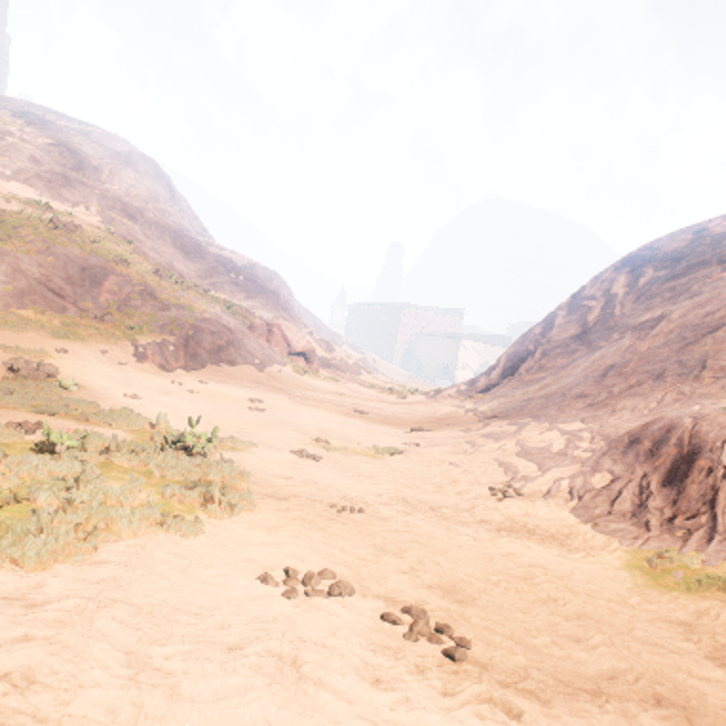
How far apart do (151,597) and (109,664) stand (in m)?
0.97

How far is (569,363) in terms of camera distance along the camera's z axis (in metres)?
26.4

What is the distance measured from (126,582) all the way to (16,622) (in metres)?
1.04

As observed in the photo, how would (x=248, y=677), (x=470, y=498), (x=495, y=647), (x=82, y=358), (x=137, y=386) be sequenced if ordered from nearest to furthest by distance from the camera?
(x=248, y=677), (x=495, y=647), (x=470, y=498), (x=137, y=386), (x=82, y=358)

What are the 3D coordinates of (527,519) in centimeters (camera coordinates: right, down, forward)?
(230, 228, 937)

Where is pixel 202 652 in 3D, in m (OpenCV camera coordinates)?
(-1.06, 1.88, 3.85)

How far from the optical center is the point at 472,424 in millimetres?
19797

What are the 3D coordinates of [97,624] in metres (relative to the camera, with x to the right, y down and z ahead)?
(-1.78, 1.75, 3.85)

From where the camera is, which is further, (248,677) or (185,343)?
(185,343)

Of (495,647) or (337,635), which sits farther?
(495,647)

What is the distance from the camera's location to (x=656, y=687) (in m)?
4.98

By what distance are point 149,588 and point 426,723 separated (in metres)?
2.23

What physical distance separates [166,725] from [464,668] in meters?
2.29

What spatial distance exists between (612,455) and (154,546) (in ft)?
26.6

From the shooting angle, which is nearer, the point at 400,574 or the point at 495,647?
the point at 495,647

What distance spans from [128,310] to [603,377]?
18974mm

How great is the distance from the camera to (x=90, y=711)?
2998 millimetres

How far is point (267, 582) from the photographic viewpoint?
5.15m

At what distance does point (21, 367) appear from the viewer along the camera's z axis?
1416 centimetres

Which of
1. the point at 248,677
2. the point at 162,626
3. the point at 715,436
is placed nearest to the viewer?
the point at 248,677

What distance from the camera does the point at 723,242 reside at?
93.8 ft

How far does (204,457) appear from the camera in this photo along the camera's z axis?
979 centimetres

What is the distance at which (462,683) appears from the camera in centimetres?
430
